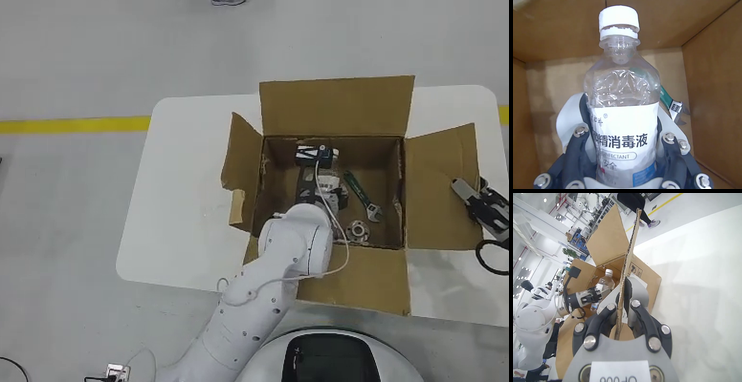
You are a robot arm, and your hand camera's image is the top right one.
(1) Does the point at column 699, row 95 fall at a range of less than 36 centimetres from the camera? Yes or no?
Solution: Yes
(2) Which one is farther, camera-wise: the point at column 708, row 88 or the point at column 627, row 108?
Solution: The point at column 708, row 88
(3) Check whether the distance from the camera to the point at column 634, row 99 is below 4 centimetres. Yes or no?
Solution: No
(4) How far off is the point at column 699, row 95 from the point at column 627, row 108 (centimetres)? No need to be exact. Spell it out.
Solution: Twenty-three centimetres
